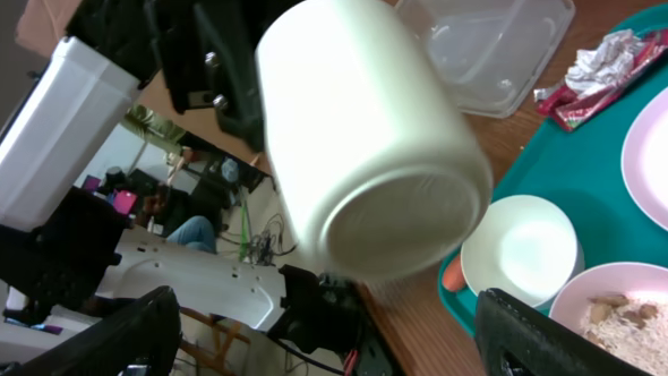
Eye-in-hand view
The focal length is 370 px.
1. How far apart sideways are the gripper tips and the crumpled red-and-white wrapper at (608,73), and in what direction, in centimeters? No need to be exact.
right: 30 cm
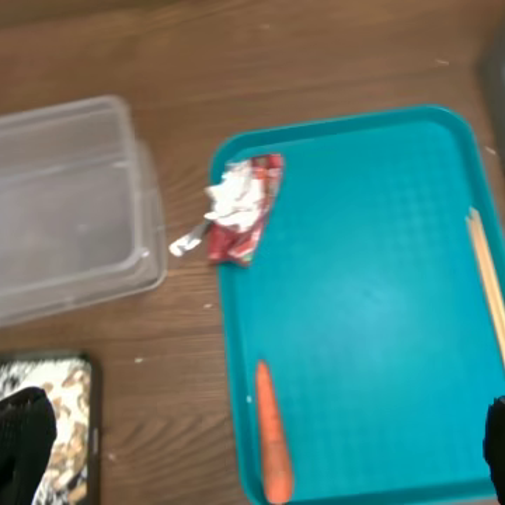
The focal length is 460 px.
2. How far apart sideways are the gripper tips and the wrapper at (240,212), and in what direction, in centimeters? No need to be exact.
left: 3 cm
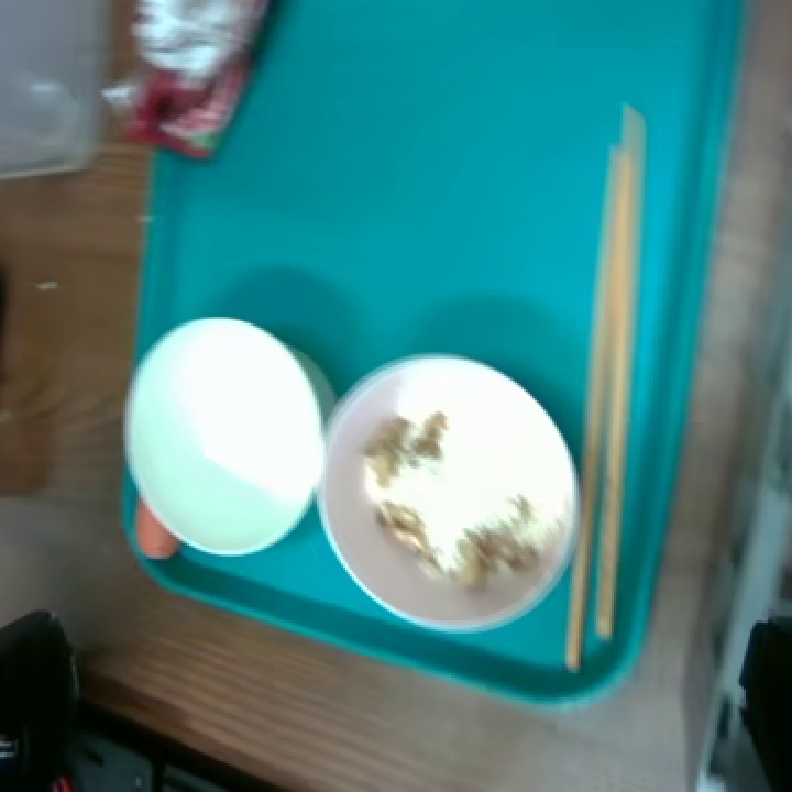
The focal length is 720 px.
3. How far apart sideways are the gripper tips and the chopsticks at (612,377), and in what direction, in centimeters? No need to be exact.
right: 9 cm
